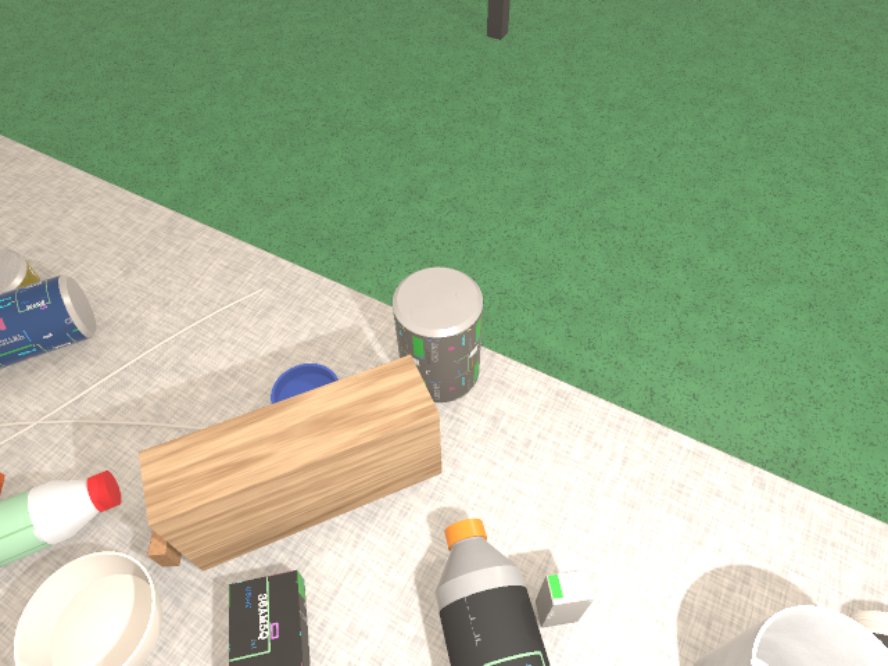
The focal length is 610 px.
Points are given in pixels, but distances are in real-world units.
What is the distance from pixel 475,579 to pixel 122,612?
~266 mm

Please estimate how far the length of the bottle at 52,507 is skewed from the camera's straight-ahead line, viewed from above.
~65 degrees

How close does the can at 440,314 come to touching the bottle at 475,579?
~123 mm

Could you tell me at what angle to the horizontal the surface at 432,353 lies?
~90 degrees

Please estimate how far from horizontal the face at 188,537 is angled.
~90 degrees

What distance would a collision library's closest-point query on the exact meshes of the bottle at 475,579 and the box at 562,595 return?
~7 mm

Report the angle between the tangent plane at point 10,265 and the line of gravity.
~90 degrees

